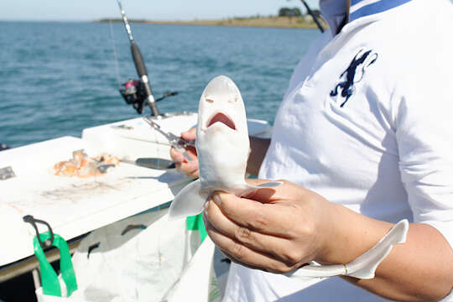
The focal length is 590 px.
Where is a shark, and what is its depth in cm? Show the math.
Location: (231, 176)
Opposite edges: (197, 127), (372, 277)
Apparent size = sqrt((372 - 197)**2 + (277 - 127)**2) = 230 px
Physical size ~ 18.4 cm
Depth = focal length * physical size / apparent size = 590 * 18.4 / 230 = 47.2 cm
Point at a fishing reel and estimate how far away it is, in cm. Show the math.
Location: (138, 95)
Opposite edges: (119, 91), (175, 95)
Apparent size = sqrt((175 - 119)**2 + (95 - 91)**2) = 56 px
Physical size ~ 11.7 cm
Depth = focal length * physical size / apparent size = 590 * 11.7 / 56 = 123.3 cm
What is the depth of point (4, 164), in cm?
95.9
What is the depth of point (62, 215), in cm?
77.7
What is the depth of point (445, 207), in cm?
50.9
